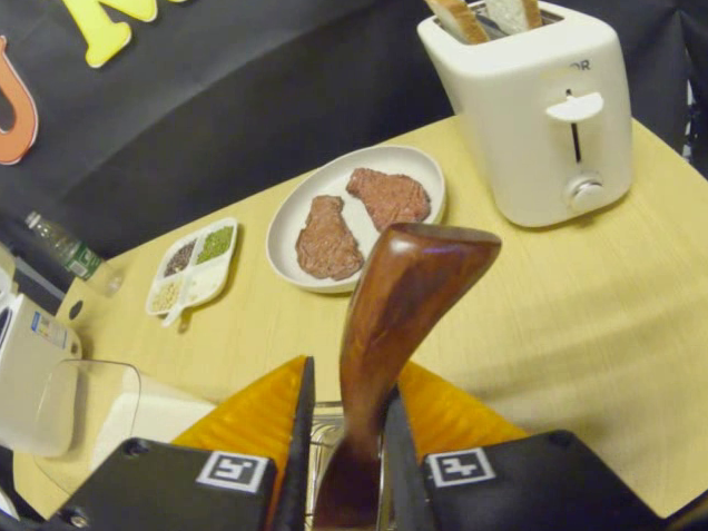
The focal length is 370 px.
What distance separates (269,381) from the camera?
0.406 feet

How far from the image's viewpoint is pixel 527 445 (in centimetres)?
7.2

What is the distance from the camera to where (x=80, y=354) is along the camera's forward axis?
16.30 inches

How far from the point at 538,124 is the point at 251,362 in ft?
0.979

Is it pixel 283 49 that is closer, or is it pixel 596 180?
pixel 596 180

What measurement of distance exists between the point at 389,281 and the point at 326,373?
0.661 feet

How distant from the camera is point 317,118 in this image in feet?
1.637

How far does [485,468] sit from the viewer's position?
0.066 meters

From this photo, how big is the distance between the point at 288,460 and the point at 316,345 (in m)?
0.200

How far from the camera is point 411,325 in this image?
3.36 inches

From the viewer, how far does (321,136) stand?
20.50 inches

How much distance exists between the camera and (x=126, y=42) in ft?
1.246

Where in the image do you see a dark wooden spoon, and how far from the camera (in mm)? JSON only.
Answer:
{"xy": [402, 302], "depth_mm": 82}

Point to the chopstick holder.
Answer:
(326,480)

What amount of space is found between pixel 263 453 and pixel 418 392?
58 millimetres

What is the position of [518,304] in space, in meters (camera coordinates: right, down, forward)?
(0.108, 0.032, 0.220)

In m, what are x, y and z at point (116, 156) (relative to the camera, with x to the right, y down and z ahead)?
(-0.443, -0.216, 0.530)

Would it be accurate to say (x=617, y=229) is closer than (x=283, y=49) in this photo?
Yes

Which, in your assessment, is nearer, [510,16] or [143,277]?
[510,16]

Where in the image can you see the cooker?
(12, 369)
